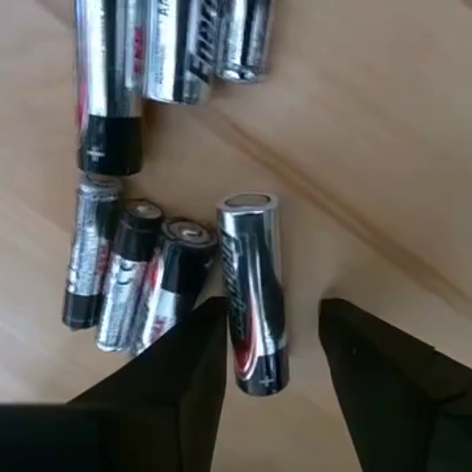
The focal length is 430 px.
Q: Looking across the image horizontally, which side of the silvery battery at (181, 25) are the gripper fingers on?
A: right
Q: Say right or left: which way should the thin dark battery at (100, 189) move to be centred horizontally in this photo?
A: right
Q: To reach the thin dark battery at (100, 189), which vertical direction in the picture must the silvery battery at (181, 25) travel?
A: down
